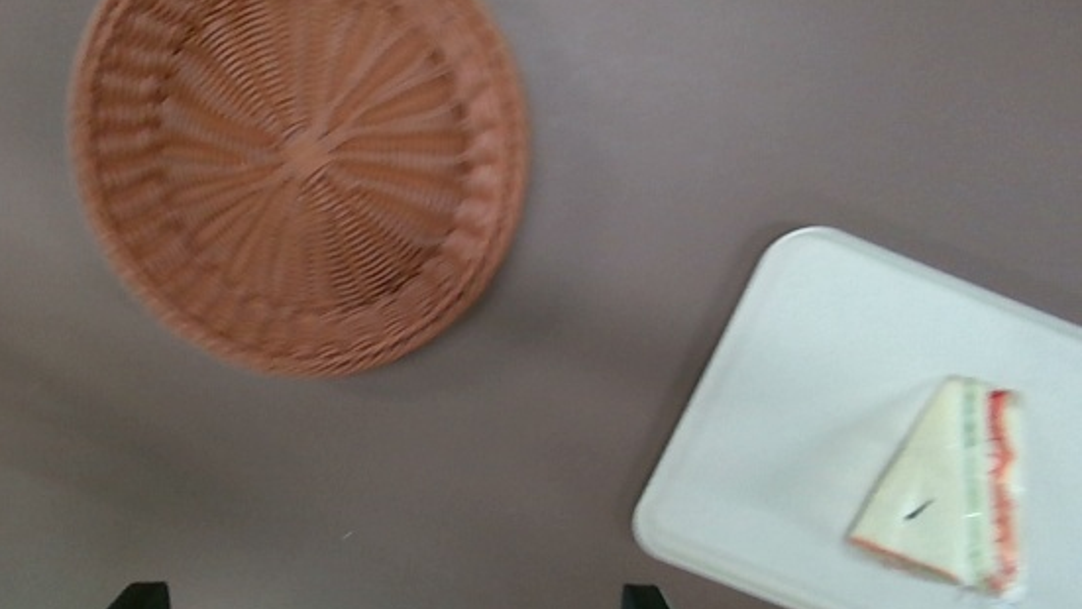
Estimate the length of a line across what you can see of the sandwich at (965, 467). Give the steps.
Real size ≈ 14.2 cm
Edges: (929, 570), (994, 389)
Size in pixels = √((994 - 929)² + (570 - 389)²) = 192 px
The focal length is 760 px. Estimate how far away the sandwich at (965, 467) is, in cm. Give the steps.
Distance from the camera = focal length · real size / size in pixels = 760 · 14.2 / 192 = 56.2 cm
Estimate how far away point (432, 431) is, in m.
0.576
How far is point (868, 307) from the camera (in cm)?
51.0
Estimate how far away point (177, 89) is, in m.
0.518
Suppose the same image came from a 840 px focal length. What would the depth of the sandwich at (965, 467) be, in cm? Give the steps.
Distance from the camera = focal length · real size / size in pixels = 840 · 14.2 / 192 = 62.1 cm
